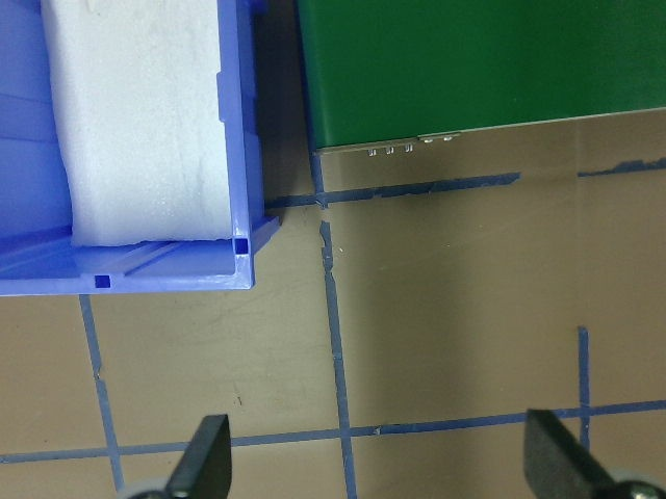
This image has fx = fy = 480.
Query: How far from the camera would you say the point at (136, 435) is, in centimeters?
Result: It's roughly 48.8 cm from the lens.
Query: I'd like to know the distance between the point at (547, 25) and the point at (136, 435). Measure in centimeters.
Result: I'd say 51.8 cm.
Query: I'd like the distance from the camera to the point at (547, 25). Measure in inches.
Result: It's about 13.8 in away.
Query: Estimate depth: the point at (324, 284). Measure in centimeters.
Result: I'd estimate 45.8 cm.
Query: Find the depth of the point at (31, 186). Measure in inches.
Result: 14.8 in or so.
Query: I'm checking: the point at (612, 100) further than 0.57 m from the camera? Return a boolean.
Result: False
